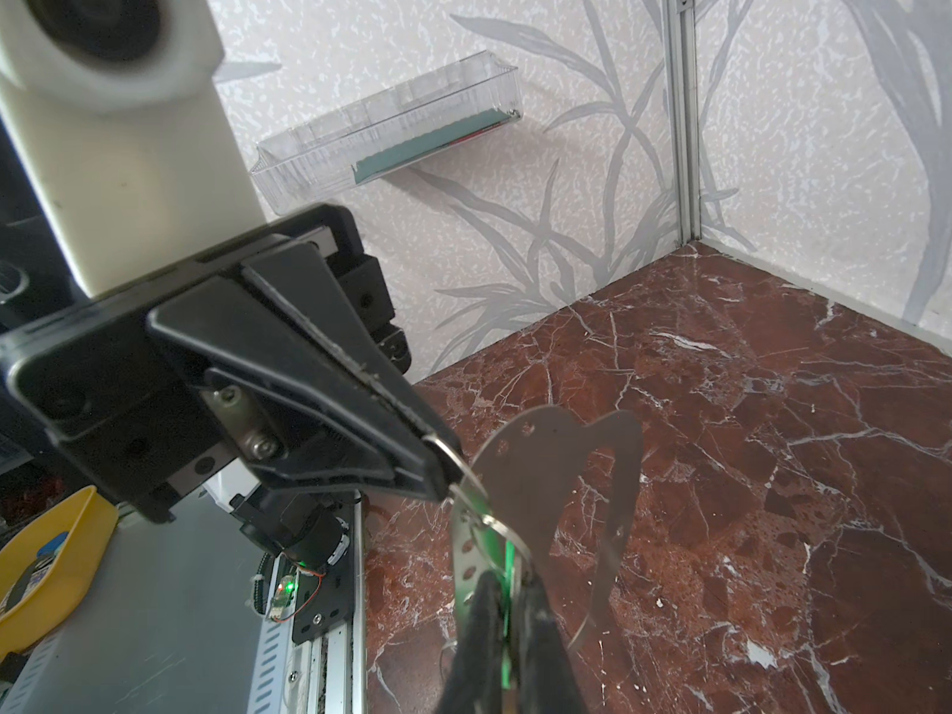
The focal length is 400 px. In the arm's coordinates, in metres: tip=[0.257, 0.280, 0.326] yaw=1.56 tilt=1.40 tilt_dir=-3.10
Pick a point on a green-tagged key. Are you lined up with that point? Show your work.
Green-tagged key: at (509, 554)
Where the gripper would land if lowered vertically: below the image
Gap right in the image ≈ 0.006 m
Gap up in the image ≈ 0.000 m
Image right, in the arm's axes = (cos(yaw), sin(yaw)) = (cos(1.56), sin(1.56)) = (0.011, 1.000)
Image up, in the arm's axes = (-sin(yaw), cos(yaw)) = (-1.000, 0.011)
Move = gap right * image right + gap up * image up = 0.006 * (0.011, 1.000) + 0.000 * (-1.000, 0.011) = (0.000, 0.006) m
Goal = tip + move = (0.257, 0.280) + (0.000, 0.006) = (0.257, 0.286) m
Length of the move = sqrt(0.000^2 + 0.006^2) = 0.006 m
Lined up (within 0.02 m)? 0.006 < 0.02, so yes
